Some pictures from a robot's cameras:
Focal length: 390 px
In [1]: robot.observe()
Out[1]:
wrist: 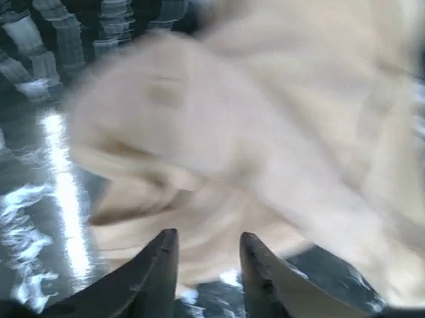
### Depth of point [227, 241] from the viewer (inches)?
about 9.7 inches

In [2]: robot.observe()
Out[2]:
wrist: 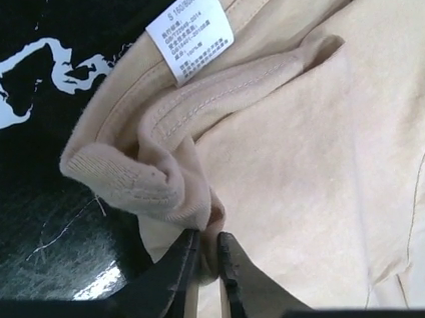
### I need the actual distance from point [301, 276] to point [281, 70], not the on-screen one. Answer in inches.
about 4.7 inches

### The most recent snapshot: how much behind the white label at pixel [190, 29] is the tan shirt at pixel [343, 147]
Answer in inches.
about 1.9 inches

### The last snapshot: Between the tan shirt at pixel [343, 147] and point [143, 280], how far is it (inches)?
about 5.6 inches

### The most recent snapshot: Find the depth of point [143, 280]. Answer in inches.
about 3.6 inches

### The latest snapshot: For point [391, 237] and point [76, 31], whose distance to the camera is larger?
point [391, 237]

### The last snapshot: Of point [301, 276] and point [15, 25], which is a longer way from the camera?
point [301, 276]

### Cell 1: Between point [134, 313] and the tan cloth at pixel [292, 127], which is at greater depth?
the tan cloth at pixel [292, 127]

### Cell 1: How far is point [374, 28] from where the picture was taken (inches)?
about 9.4 inches

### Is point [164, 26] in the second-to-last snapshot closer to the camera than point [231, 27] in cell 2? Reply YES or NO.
NO

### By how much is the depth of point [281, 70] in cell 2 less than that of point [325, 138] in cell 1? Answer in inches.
2.2 inches

